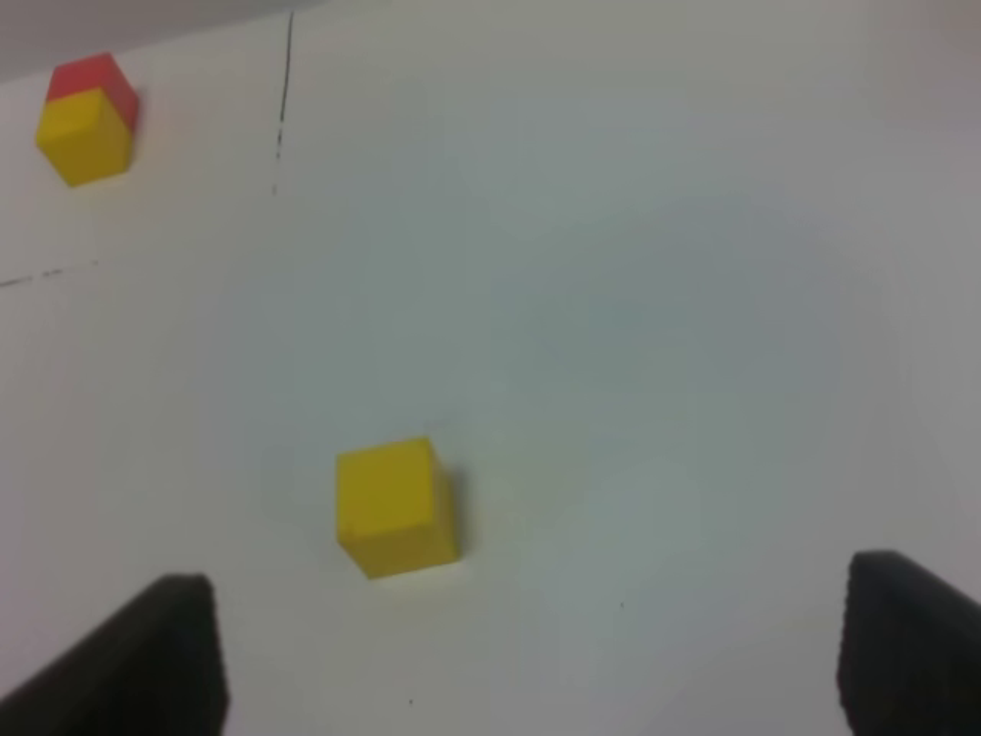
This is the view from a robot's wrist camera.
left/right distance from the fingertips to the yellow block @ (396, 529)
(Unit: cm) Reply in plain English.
To be in line with the yellow block @ (396, 529), the fingertips should slide 3.5cm to the left.
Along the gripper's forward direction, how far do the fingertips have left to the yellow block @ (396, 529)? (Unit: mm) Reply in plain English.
The forward offset of the yellow block @ (396, 529) from the gripper's fingertips along the approach axis is 222mm.
